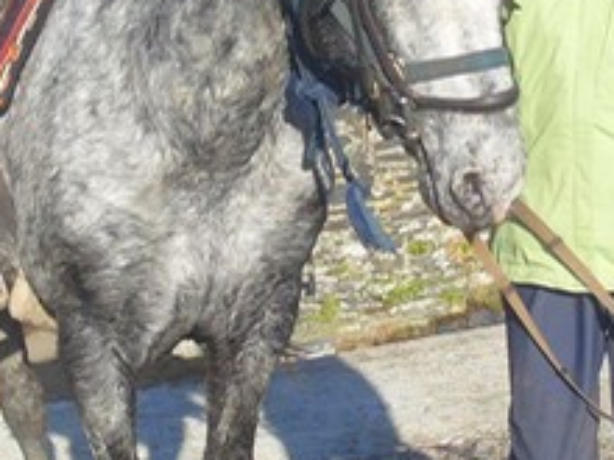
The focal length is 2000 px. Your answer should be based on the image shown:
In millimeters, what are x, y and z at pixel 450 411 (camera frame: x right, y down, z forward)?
(658, 830, 9160)

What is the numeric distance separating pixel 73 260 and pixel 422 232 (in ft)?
27.0

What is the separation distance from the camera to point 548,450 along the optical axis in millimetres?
4338

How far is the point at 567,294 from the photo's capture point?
4286 mm

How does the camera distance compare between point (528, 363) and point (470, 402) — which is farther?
point (470, 402)

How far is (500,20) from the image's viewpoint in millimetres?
3971

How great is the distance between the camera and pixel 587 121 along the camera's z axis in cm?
414

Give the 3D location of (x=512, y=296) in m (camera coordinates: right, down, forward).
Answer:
(0.44, 0.14, 4.32)

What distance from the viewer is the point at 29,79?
524cm

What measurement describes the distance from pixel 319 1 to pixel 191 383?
20.4 feet

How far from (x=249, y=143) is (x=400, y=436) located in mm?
4130

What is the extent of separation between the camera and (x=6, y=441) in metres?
9.25

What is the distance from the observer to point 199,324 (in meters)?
5.08

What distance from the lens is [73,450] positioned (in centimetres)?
874

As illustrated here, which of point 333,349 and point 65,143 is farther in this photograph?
point 333,349

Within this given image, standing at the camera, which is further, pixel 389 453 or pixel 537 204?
pixel 389 453

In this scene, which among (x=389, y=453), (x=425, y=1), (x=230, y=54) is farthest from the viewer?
(x=389, y=453)

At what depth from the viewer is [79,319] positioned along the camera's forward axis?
203 inches

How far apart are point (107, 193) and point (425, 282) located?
27.5 ft

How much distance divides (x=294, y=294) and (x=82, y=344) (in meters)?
0.56

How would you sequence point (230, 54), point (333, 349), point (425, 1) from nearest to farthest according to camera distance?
point (425, 1) → point (230, 54) → point (333, 349)

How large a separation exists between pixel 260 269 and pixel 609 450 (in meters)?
3.16

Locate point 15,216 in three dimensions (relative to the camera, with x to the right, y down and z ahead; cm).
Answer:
(-79, -4, 548)
